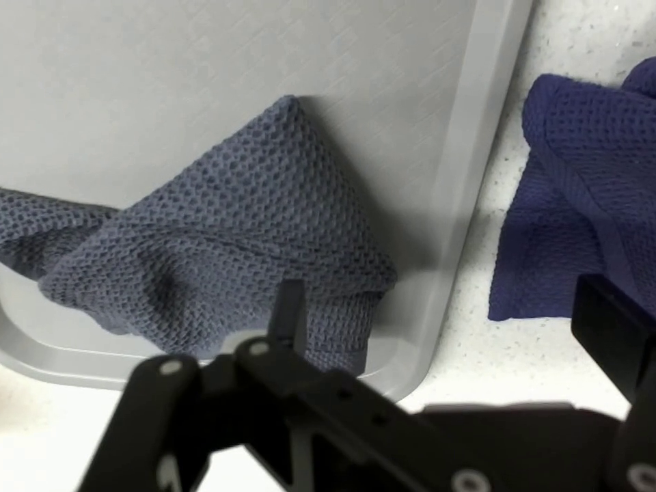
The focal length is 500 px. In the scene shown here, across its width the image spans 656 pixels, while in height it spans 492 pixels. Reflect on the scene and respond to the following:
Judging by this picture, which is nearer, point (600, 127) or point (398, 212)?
point (600, 127)

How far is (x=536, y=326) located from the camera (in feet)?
1.063

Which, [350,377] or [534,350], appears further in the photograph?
[534,350]

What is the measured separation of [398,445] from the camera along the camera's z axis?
77 mm

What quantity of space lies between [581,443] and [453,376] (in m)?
0.280

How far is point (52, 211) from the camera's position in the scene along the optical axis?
11.14 inches

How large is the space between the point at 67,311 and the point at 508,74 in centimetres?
30.6

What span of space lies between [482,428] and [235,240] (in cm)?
17.2

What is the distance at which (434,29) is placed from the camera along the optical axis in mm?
229

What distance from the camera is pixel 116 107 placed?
26.0 cm

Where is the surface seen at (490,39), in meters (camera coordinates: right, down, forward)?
(0.073, -0.092, 0.219)

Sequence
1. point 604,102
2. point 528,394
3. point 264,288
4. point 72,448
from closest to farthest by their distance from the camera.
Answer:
point 604,102 → point 264,288 → point 528,394 → point 72,448

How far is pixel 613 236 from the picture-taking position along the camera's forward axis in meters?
0.248

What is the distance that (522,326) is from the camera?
0.325m

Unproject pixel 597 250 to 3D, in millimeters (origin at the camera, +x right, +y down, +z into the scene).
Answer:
(150, 2, 272)

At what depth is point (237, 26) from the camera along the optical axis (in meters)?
0.235

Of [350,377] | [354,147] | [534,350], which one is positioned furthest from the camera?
[534,350]

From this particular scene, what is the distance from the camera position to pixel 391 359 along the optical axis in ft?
1.122

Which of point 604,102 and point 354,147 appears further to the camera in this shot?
point 354,147

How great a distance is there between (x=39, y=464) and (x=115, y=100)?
0.347 meters

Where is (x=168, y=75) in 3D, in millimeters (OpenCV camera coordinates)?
(-79, -84, 249)

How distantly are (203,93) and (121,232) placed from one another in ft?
0.261

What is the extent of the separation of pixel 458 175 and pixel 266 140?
100 mm
